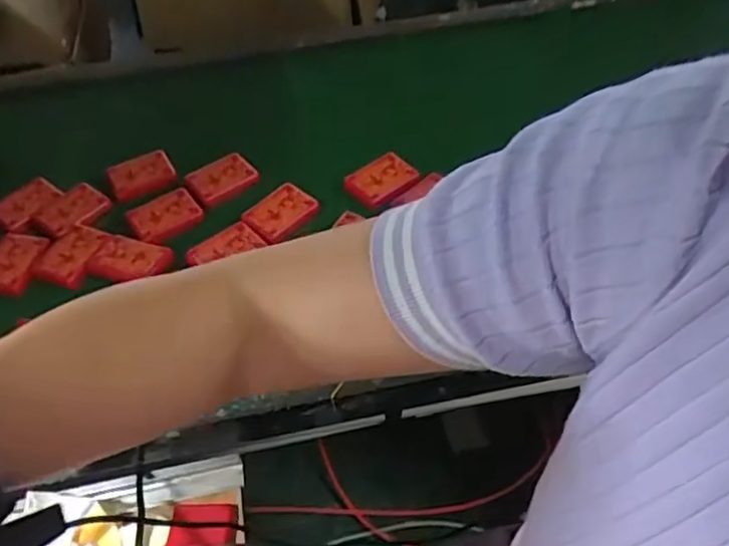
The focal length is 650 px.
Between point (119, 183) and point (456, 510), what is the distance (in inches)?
34.85

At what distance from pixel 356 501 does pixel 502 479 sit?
0.317 metres

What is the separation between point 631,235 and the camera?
216 mm

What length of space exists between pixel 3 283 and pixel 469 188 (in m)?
0.618

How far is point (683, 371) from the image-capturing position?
0.216 m

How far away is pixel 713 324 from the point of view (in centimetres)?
20.6

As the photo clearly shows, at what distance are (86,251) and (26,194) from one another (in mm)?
132

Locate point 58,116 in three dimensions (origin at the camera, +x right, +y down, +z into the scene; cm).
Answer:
(-51.6, -26.4, 109.1)

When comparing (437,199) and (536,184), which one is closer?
(536,184)

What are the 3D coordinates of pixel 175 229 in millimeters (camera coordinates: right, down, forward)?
(-221, -51, 754)

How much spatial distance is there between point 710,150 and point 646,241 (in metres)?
0.034

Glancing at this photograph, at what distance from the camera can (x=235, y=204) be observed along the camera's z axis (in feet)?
2.579

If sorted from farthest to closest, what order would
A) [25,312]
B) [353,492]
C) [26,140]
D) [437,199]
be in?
[353,492] > [26,140] > [25,312] > [437,199]

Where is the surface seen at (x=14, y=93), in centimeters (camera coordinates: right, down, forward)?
(-55.2, -28.3, 101.9)

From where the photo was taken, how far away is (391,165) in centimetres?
78.7

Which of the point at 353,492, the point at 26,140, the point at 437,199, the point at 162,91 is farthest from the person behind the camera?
the point at 353,492

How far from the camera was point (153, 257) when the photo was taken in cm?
70.8

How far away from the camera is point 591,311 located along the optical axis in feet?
0.781

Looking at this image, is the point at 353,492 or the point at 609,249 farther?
the point at 353,492

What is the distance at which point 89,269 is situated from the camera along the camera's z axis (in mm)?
704

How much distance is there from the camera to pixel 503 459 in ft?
4.503

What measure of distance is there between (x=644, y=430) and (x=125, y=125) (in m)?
1.084

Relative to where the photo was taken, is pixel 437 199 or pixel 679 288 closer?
pixel 679 288
